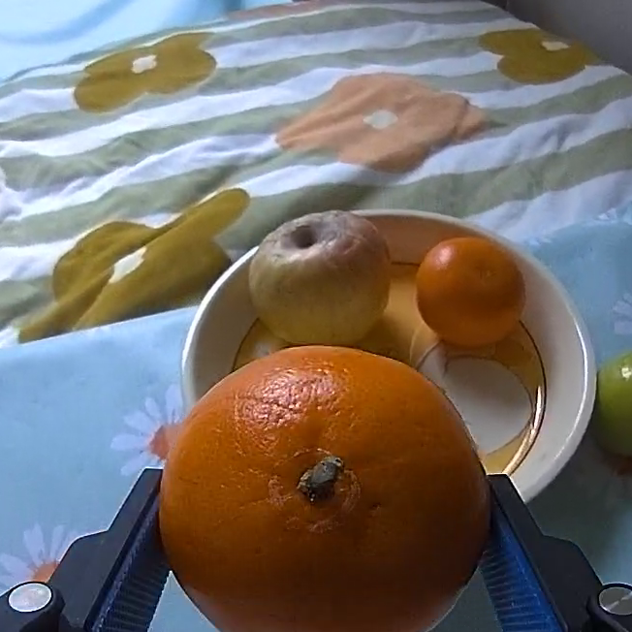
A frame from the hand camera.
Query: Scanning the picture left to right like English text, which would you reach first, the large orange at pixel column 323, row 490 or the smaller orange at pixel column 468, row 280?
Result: the large orange
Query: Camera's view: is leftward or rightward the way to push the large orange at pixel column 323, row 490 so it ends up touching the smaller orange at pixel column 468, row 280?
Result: rightward
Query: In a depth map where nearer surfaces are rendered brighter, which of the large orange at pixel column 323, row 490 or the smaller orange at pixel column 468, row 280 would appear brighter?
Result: the large orange
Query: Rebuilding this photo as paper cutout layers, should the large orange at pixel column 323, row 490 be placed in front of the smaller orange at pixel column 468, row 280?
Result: yes
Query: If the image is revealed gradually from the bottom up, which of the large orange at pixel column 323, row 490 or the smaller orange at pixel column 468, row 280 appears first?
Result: the large orange
